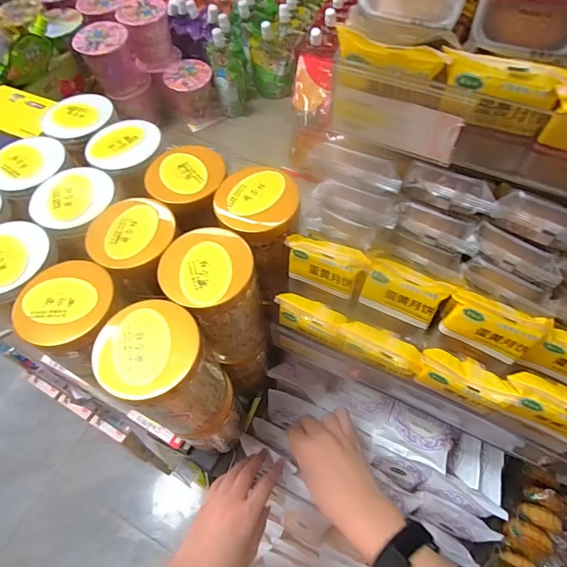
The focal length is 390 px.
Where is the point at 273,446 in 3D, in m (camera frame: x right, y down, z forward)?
(-0.014, 0.213, 0.516)

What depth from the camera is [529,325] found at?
307 mm

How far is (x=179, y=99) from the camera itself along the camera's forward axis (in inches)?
31.22

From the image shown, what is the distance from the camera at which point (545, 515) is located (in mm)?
448

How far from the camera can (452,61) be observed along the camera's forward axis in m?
0.251

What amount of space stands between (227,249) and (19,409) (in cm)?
162.0

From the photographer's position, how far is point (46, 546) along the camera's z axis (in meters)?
1.224

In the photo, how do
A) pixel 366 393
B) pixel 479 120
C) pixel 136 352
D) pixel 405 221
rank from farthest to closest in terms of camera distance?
pixel 366 393 > pixel 405 221 > pixel 136 352 > pixel 479 120

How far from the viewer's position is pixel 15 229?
1.216ft

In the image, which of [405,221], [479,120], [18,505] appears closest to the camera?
[479,120]

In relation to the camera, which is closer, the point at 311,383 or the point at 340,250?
the point at 340,250

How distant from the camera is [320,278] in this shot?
36.6 centimetres

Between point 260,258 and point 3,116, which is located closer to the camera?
point 260,258

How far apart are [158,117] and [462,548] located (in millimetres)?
883

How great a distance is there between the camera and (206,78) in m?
0.784

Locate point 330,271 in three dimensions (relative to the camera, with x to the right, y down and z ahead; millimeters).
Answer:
(42, -11, 353)

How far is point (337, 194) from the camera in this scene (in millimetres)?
356

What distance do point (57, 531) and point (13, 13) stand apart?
4.615 ft

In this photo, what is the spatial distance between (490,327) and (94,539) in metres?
1.447

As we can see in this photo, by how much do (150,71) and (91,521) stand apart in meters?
1.339

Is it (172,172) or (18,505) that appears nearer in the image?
(172,172)

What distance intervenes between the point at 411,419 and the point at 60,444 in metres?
1.421

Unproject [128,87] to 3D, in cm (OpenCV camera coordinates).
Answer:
(-30.7, -38.7, 77.8)
